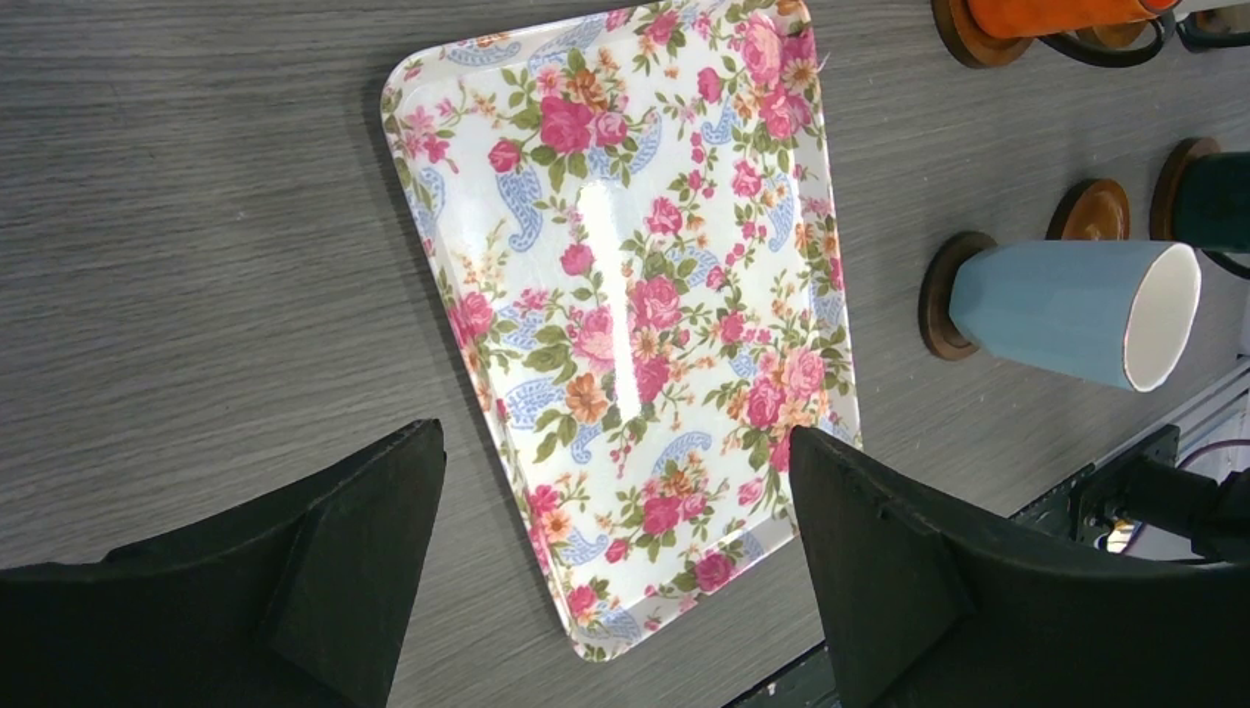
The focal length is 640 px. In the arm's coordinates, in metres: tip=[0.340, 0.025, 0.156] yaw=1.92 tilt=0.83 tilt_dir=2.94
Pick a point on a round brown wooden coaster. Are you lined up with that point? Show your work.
Round brown wooden coaster: pixel (948, 345)
Going straight down, the gripper lands at: (464, 349)
Error right in the picture ≈ 0.341 m
Error up in the picture ≈ -0.032 m
Picture right, in the arm's axes = (cos(yaw), sin(yaw)) = (cos(1.92), sin(1.92)) = (-0.342, 0.940)
Picture up, in the arm's axes = (-sin(yaw), cos(yaw)) = (-0.940, -0.342)
Move = error right · picture right + error up · picture up = 0.341 · (-0.342, 0.940) + (-0.032) · (-0.940, -0.342) = (-0.087, 0.331) m
Target = tip + move = (0.340, 0.025) + (-0.087, 0.331) = (0.253, 0.356) m
Distance to move = √((-0.087)² + 0.331²) = 0.342 m
Lined up (within 0.02 m)? 0.342 ≥ 0.02, so no
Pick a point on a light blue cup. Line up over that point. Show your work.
Light blue cup: pixel (1078, 309)
Going straight down, the gripper lands at: (464, 349)
Error right in the picture ≈ 0.321 m
Error up in the picture ≈ 0.004 m
Picture right, in the arm's axes = (cos(yaw), sin(yaw)) = (cos(1.92), sin(1.92)) = (-0.342, 0.940)
Picture up, in the arm's axes = (-sin(yaw), cos(yaw)) = (-0.940, -0.342)
Move = error right · picture right + error up · picture up = 0.321 · (-0.342, 0.940) + 0.004 · (-0.940, -0.342) = (-0.114, 0.300) m
Target = tip + move = (0.340, 0.025) + (-0.114, 0.300) = (0.226, 0.325) m
Distance to move = √((-0.114)² + 0.300²) = 0.321 m
Already lined up (within 0.02 m)? 0.321 ≥ 0.02, so no
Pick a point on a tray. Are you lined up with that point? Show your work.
Tray: pixel (605, 136)
Going straight down, the gripper lands at: (464, 349)
Error right in the picture ≈ 0.070 m
Error up in the picture ≈ 0.088 m
Picture right, in the arm's axes = (cos(yaw), sin(yaw)) = (cos(1.92), sin(1.92)) = (-0.342, 0.940)
Picture up, in the arm's axes = (-sin(yaw), cos(yaw)) = (-0.940, -0.342)
Move = error right · picture right + error up · picture up = 0.070 · (-0.342, 0.940) + 0.088 · (-0.940, -0.342) = (-0.107, 0.036) m
Target = tip + move = (0.340, 0.025) + (-0.107, 0.036) = (0.233, 0.061) m
Distance to move = √((-0.107)² + 0.036²) = 0.113 m
Lined up (within 0.02 m)? 0.113 ≥ 0.02, so no
